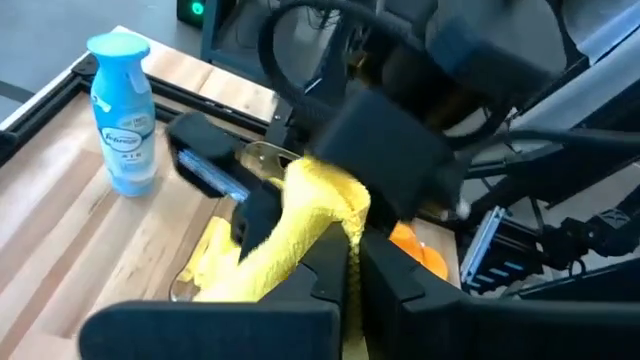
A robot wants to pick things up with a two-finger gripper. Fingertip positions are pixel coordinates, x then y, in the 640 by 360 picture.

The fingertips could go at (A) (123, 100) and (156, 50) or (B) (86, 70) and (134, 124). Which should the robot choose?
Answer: A

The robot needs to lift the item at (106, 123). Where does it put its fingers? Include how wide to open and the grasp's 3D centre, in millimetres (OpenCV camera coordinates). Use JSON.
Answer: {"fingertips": [[78, 70], [163, 73]], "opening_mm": 72, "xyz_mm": [-195, -108, 314]}

